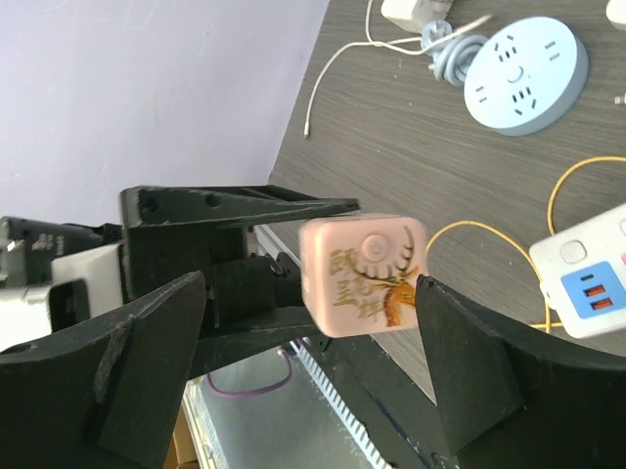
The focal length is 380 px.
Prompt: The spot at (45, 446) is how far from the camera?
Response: Approximately 6.6 cm.

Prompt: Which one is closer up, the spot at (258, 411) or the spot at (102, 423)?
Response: The spot at (102, 423), by the look of it.

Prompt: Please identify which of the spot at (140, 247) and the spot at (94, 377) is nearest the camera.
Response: It's the spot at (94, 377).

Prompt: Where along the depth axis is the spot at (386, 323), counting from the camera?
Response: It's about 18.8 cm away.

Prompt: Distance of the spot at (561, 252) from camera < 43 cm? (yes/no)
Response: Yes

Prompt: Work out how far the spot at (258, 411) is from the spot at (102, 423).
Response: Just about 68.6 cm.

